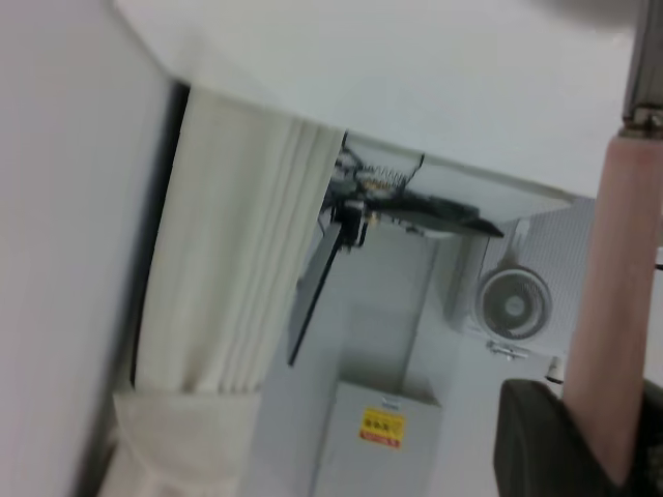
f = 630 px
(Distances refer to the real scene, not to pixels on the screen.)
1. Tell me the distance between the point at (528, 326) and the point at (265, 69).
roughly 177.6 centimeters
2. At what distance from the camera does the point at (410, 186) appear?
roughly 139.8 centimeters
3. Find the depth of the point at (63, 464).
roughly 66.3 centimeters
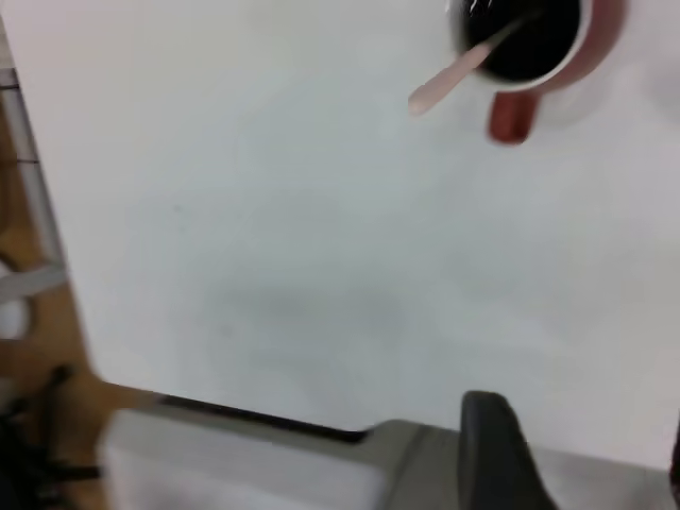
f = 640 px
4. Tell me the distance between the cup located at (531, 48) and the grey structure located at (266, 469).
roughly 47.9 centimeters
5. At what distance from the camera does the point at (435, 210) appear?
roughly 52.4 centimeters
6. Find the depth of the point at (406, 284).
roughly 55.9 centimeters
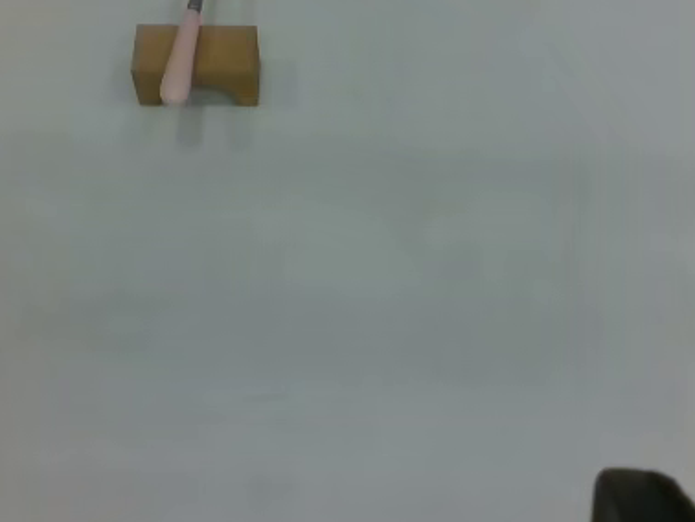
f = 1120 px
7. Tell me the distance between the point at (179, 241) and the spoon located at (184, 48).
roughly 9.3 centimeters
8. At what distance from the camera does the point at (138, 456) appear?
roughly 47.8 centimeters
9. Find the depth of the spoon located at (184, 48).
roughly 53.4 centimeters
